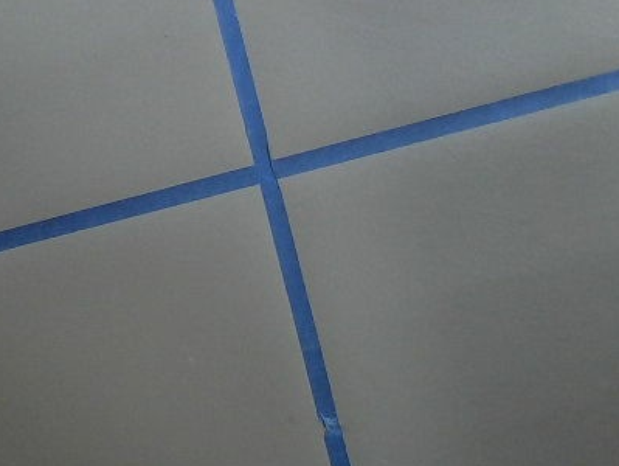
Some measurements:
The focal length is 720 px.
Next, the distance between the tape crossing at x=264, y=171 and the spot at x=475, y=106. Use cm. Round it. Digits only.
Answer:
11
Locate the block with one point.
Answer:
No block visible.
